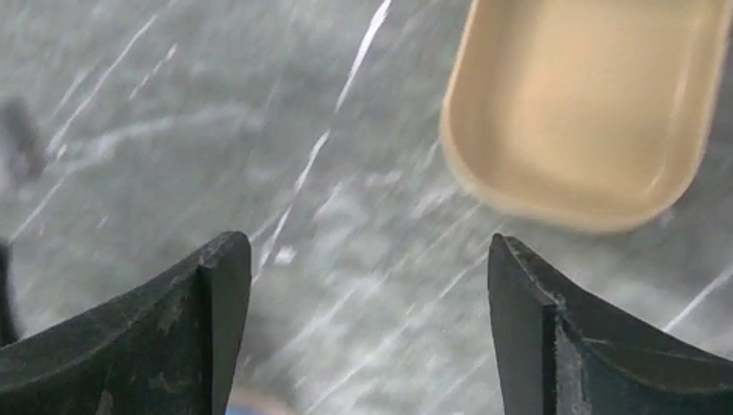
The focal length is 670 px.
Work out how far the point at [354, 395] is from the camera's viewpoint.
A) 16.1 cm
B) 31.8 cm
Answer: B)
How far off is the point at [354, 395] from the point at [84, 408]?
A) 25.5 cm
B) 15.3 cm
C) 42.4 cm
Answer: A)
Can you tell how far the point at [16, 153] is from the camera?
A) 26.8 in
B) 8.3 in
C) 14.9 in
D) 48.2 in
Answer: B)
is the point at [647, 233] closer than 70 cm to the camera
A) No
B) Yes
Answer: B)
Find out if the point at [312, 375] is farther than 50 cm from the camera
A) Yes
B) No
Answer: B)
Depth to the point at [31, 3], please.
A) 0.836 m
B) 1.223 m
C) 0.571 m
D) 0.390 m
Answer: D)
